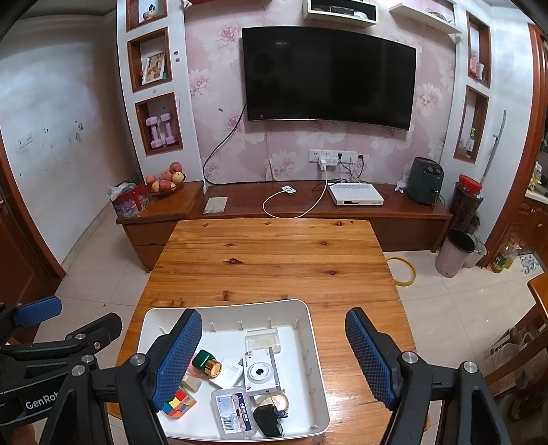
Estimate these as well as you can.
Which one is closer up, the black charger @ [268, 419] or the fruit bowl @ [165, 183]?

the black charger

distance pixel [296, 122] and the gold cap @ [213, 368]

139.5 cm

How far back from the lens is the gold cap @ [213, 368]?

31.8 cm

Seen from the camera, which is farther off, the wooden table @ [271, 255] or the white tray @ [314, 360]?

the wooden table

